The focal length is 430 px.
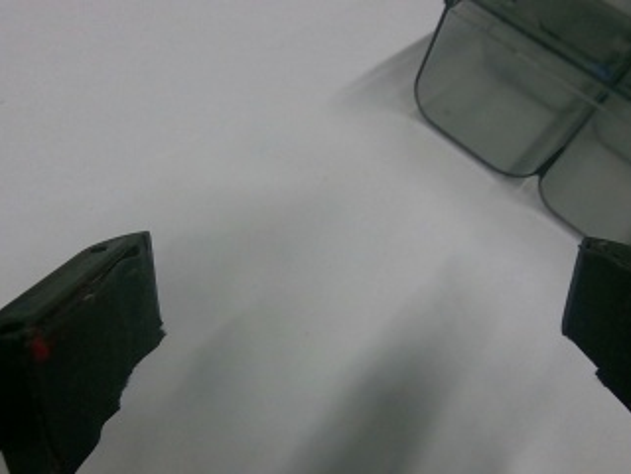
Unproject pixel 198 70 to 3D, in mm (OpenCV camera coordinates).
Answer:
(-48, -68, 174)

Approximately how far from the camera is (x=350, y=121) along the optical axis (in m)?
0.173

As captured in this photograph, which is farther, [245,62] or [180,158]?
[245,62]

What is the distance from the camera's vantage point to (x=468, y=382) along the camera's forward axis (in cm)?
12.5

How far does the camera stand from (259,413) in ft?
0.366

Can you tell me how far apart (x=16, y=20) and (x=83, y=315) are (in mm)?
169

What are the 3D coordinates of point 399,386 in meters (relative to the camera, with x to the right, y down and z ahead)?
(0.024, 0.042, 0.121)

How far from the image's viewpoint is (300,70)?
185mm

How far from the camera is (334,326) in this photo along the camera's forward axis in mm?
127

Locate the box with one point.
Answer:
[584, 97]

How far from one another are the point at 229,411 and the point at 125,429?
0.025 metres

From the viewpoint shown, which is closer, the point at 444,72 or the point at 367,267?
the point at 367,267

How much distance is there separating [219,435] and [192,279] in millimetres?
44

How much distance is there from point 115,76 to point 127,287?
0.399ft

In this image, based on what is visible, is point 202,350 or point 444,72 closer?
point 202,350

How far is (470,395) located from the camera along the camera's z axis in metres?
0.123

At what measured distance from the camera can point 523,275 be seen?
148 mm

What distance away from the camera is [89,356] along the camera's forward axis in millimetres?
66
